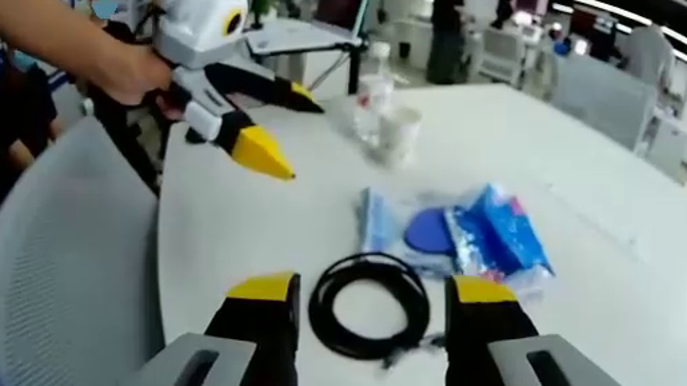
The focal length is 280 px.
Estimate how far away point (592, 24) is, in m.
2.139
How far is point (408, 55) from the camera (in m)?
4.507
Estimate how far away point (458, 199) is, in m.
0.368
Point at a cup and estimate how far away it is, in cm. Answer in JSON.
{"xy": [395, 127], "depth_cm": 41.3}
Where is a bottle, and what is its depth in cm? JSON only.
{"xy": [374, 96], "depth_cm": 47.5}
